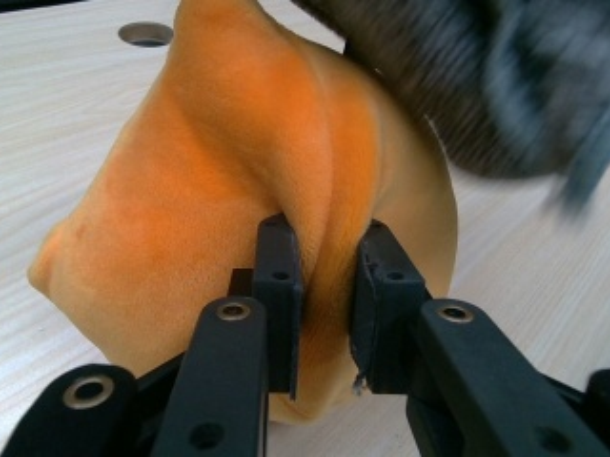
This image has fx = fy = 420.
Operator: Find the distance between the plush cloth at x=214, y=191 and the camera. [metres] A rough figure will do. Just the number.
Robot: 0.10
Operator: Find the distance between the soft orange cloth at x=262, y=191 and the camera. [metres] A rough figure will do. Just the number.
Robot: 0.10
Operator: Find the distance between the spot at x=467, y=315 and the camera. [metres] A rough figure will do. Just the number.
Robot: 0.07
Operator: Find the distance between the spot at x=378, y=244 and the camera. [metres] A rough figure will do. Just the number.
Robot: 0.09
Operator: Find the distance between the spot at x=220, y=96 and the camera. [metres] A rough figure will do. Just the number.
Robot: 0.09
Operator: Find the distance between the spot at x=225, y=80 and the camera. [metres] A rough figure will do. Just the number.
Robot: 0.09
